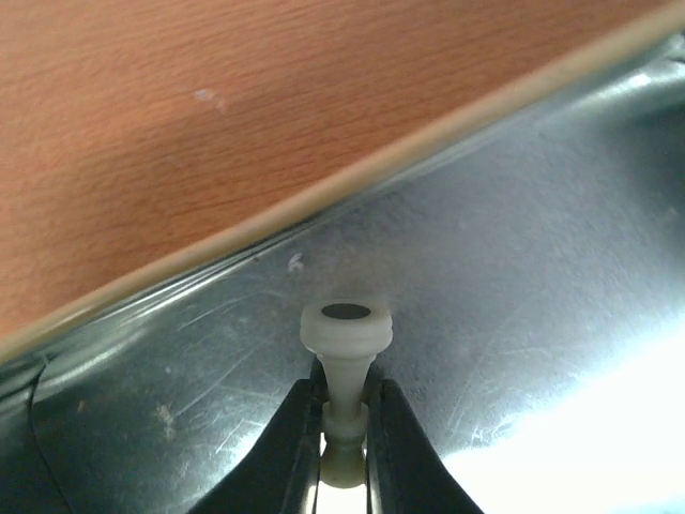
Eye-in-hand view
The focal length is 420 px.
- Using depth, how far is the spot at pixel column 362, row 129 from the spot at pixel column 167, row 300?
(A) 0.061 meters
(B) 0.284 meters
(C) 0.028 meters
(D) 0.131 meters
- A
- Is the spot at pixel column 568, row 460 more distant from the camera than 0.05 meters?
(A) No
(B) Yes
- B
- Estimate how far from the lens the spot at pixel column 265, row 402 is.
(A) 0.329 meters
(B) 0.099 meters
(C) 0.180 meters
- B
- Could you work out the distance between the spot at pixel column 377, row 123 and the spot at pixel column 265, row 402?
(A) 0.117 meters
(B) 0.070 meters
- B
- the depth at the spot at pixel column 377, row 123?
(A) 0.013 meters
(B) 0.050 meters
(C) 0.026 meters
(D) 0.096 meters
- D
